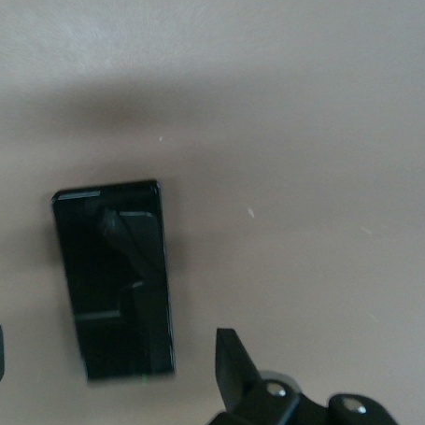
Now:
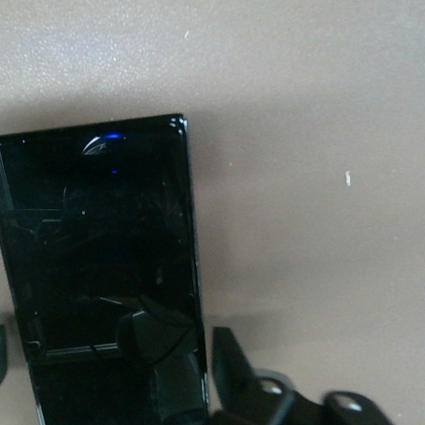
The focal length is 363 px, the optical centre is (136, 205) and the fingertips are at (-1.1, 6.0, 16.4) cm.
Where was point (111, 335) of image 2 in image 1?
[114, 303]
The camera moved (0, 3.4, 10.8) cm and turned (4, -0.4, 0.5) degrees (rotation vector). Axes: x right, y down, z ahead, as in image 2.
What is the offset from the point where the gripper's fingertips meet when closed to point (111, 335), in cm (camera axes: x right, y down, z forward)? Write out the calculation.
Same point in image 1: (114, 303)
Lens distortion: small, but the parallax is too slight for a reliable depth
Depth by eye ≈ 13.6 cm
Right of the camera = (x - centre x) × depth / focal length = (111 - 136) × 13.6 / 363 = -0.9 cm
Down from the camera = (y - centre y) × depth / focal length = (335 - 205) × 13.6 / 363 = 4.9 cm
Offset = (right, down, depth) - fingertips = (-0.9, 4.9, 13.6) - (-1.1, 6.0, 16.4) = (0.2, -1.1, -2.8) cm
Would closing now pinch that exact spot? maybe
